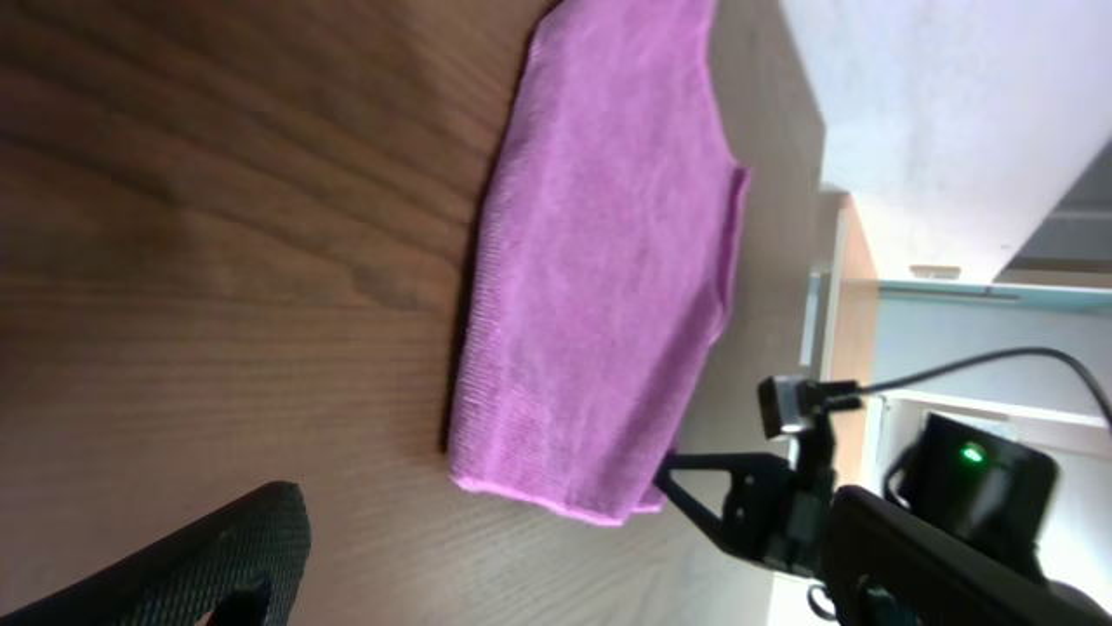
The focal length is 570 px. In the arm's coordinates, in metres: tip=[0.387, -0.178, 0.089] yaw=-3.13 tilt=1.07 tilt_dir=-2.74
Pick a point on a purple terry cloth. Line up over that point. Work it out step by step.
Purple terry cloth: at (612, 211)
Spot straight below the gripper: (230, 418)
Gap right in the image ≈ 0.204 m
Gap up in the image ≈ 0.064 m
Image right, in the arm's axes = (cos(yaw), sin(yaw)) = (cos(-3.13), sin(-3.13)) = (-1.000, -0.012)
Image up, in the arm's axes = (-sin(yaw), cos(yaw)) = (0.012, -1.000)
Move = gap right × image right + gap up × image up = 0.204 × (-1.000, -0.012) + 0.064 × (0.012, -1.000) = (-0.203, -0.066) m
Target = tip + move = (0.387, -0.178) + (-0.203, -0.066) = (0.184, -0.244) m
Length of the move = √((-0.203)² + (-0.066)²) = 0.213 m
Already lined up (within 0.02 m)? 0.213 ≥ 0.02, so no
